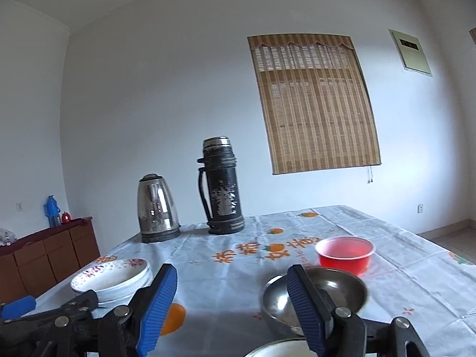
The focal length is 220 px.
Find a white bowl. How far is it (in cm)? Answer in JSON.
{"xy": [118, 286], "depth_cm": 31.0}
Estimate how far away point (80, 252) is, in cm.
201.8
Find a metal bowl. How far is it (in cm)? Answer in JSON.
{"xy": [347, 291], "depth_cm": 22.8}
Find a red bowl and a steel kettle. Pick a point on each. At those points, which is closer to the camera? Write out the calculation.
Red bowl: pixel (345, 251), depth ≈ 38.8 cm
Steel kettle: pixel (158, 217), depth ≈ 77.2 cm
Compare the depths: 38.8 < 77.2
Answer: red bowl
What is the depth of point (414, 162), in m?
1.764
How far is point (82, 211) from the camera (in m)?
2.300
